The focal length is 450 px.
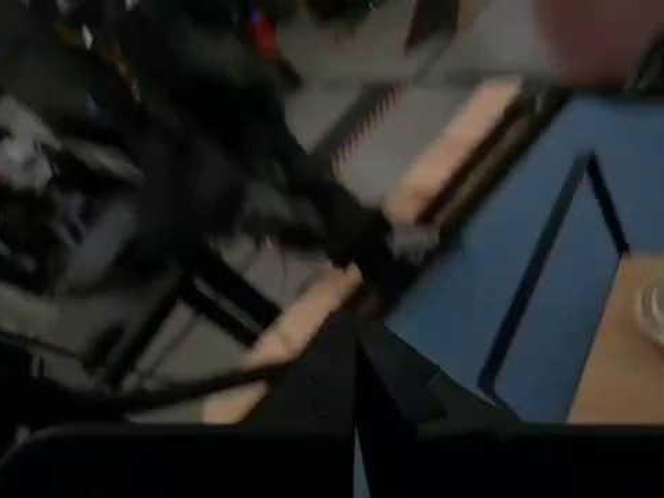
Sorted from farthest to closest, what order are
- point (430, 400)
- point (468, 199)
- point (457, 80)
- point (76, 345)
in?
point (457, 80) > point (76, 345) > point (468, 199) > point (430, 400)

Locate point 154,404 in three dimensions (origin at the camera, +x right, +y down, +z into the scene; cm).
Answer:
(-19.5, 17.0, 48.1)

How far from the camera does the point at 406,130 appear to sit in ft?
8.124

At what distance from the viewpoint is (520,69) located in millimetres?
2178

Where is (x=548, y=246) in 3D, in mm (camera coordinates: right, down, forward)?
(243, -2, 518)

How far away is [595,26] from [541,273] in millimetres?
1514

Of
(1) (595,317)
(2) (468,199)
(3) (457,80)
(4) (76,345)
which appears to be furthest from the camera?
(3) (457,80)

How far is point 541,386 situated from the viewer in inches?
16.91

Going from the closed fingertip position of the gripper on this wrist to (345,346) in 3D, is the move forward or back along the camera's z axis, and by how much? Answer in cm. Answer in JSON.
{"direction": "back", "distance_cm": 2.6}

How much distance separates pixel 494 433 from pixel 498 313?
1.631ft

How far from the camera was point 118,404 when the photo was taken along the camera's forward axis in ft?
1.518

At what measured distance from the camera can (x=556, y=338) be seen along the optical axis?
1.477 ft

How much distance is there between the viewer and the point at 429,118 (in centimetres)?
240.6

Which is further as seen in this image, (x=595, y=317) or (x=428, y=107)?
(x=428, y=107)

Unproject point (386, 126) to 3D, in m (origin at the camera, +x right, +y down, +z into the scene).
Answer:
(0.312, -0.707, 2.624)

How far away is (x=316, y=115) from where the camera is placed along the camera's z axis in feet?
10.967

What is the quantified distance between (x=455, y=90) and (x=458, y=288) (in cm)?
210.3

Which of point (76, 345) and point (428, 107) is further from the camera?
point (428, 107)

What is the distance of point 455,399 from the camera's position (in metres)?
0.065

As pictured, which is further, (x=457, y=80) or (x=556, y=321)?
(x=457, y=80)

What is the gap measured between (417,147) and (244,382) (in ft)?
6.489

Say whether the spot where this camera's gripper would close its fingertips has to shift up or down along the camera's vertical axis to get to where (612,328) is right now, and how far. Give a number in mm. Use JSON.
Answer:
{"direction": "down", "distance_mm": 47}

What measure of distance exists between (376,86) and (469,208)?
2.589m

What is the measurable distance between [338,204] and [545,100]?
0.353 meters

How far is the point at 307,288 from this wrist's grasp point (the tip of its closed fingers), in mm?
612

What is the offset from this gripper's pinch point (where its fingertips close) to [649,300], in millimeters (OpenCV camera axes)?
(225, 19, 227)

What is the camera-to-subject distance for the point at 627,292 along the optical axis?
38.2 centimetres
